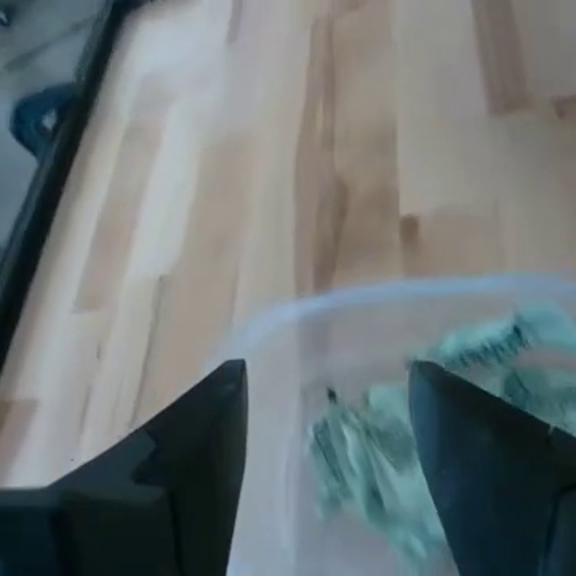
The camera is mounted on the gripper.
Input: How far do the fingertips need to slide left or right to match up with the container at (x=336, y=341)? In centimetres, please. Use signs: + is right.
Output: 1.3
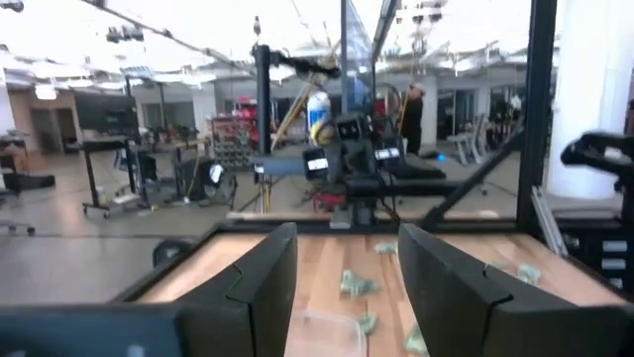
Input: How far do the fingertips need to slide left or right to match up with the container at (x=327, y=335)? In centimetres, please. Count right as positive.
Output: -0.3
